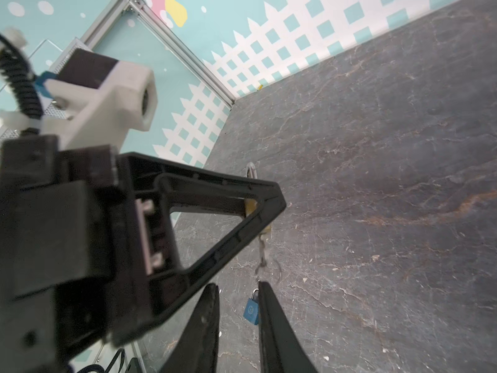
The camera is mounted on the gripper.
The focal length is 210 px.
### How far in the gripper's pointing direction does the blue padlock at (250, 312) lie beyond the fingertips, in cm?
12.4

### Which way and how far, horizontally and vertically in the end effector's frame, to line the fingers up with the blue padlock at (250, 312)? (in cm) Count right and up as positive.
(2.0, -20.7)

